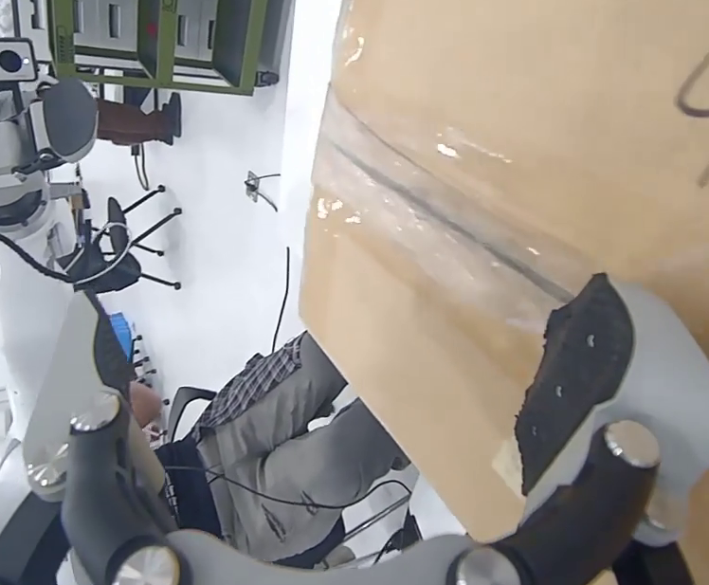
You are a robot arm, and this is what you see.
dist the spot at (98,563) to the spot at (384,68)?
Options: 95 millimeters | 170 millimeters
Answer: 170 millimeters
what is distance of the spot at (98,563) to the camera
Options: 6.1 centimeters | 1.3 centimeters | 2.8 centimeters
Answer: 6.1 centimeters
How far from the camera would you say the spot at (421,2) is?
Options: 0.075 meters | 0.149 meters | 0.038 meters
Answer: 0.149 meters
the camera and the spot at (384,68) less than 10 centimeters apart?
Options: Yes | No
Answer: No
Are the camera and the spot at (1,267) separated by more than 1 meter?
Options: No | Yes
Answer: No
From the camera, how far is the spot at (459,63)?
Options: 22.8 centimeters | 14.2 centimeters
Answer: 14.2 centimeters
